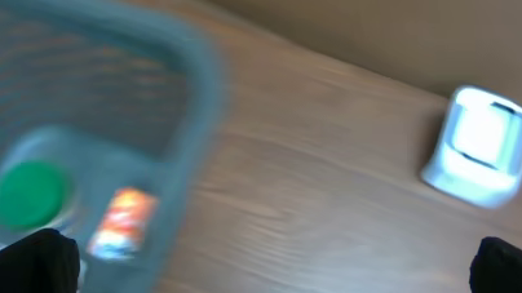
Input: Operator check: the green cap left or right of TCP?
Output: left
Input: How far ahead along the tool axis is the green cap from the TCP (cm)?
Output: 26.7
